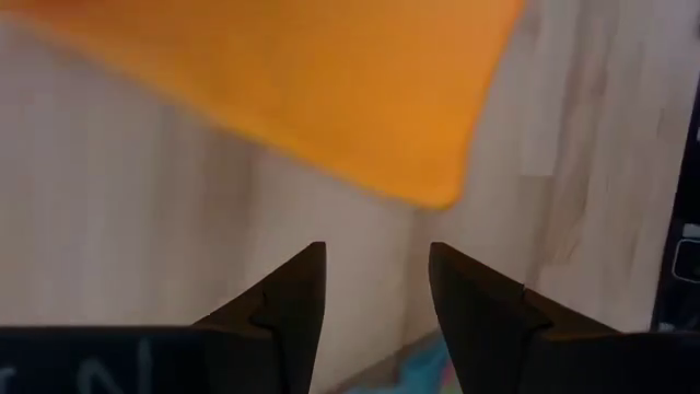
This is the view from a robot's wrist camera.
As for the towel at x=328, y=77 and the spot at pixel x=672, y=234, the farther away is the spot at pixel x=672, y=234.
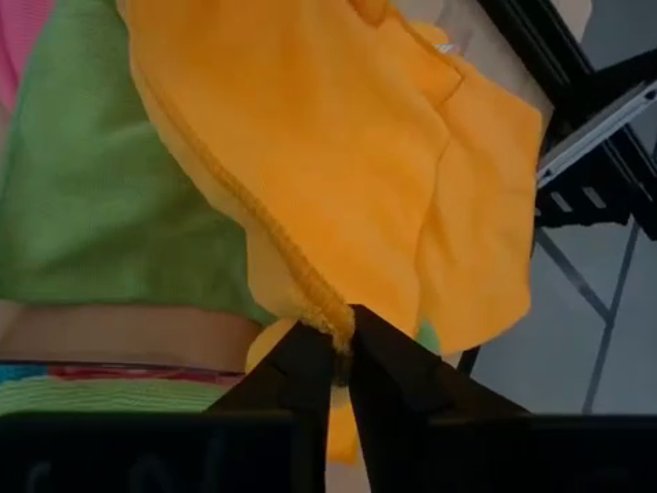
As for the hem at x=320, y=318 and the spot at pixel x=556, y=82, the farther away is the spot at pixel x=556, y=82.
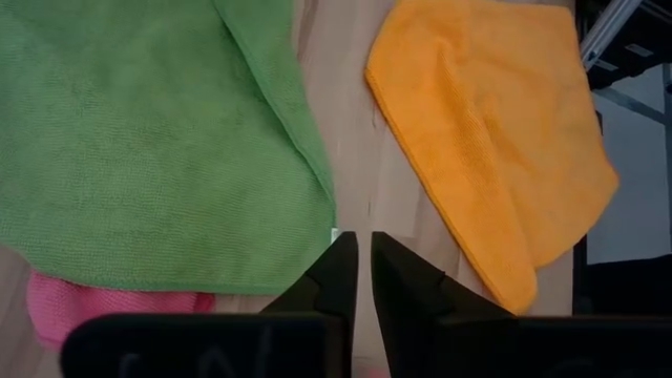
As for the spot at pixel x=345, y=170 and the pink towel at x=74, y=305, the farther away is the spot at pixel x=345, y=170.
